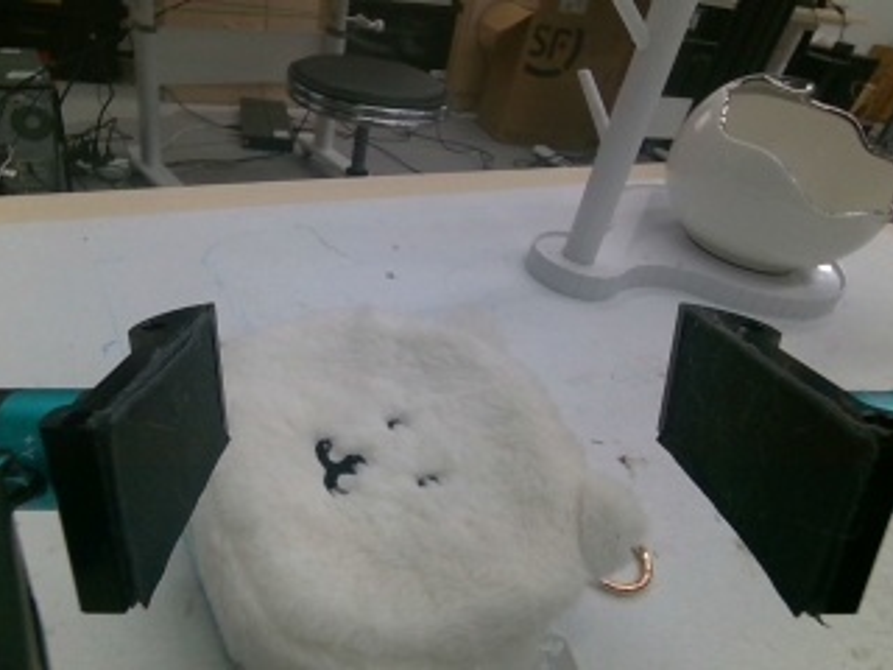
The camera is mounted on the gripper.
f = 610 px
For a 9.9 cm opening, is the white bowl at (782, 185) narrow enough?
Answer: no
From the camera, how far is the white bowl at (782, 185)? Reply in plain English.
Answer: It's 34.2 cm away.
Report the depth value at the white stand at (584, 269). Reply in plain English.
Answer: Looks like 35.7 cm.
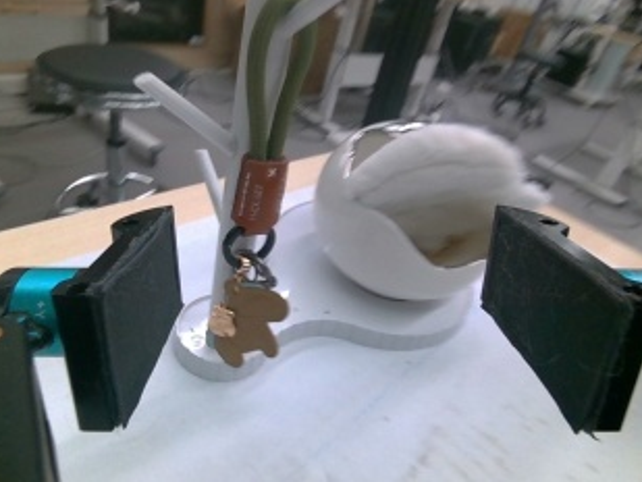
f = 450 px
For a 3.5 cm opening, is the orange tag narrow enough?
Answer: yes
From the camera, how far is the orange tag? Reply in plain English.
Answer: It's 19.3 cm away.
